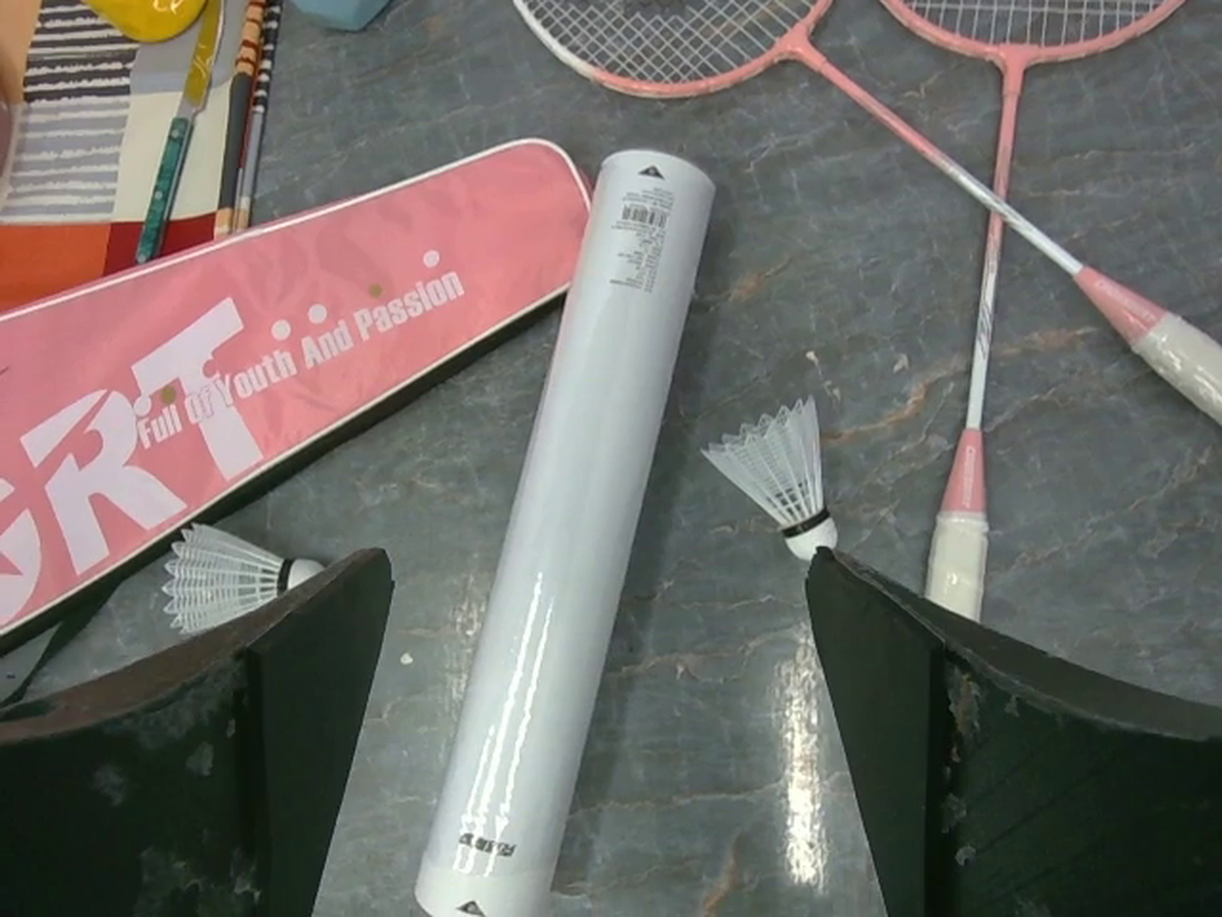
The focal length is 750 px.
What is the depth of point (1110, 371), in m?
0.389
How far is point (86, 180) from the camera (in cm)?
52.5
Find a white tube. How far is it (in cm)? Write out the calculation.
Position in the image: (537, 669)
Edges: (509, 525), (628, 553)
Apparent size = √((628 − 509)² + (553 − 525)²) = 122 px
True size ≈ 6.1 cm
Depth = focal length × true size / apparent size = 750 × 6.1 / 122 = 37.5 cm
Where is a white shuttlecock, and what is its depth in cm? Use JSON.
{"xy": [770, 459], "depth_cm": 38.3}
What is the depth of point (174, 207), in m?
0.506
